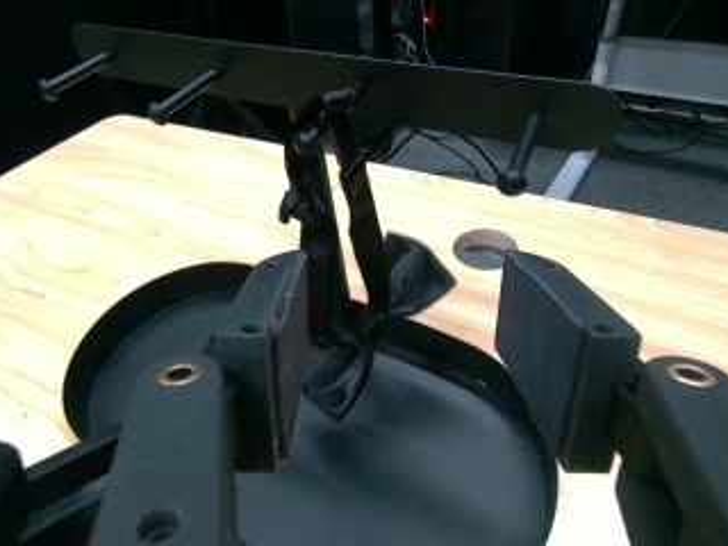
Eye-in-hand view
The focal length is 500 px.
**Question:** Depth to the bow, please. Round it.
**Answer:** 10 in

